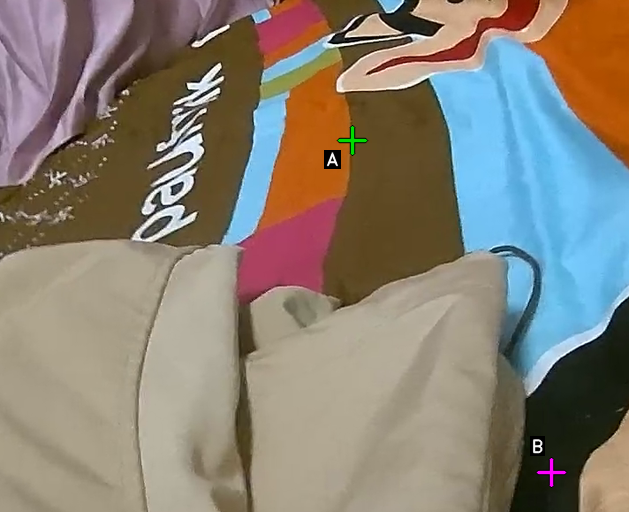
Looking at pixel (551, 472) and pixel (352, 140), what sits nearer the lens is pixel (551, 472).
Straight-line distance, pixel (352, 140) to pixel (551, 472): 309 millimeters.
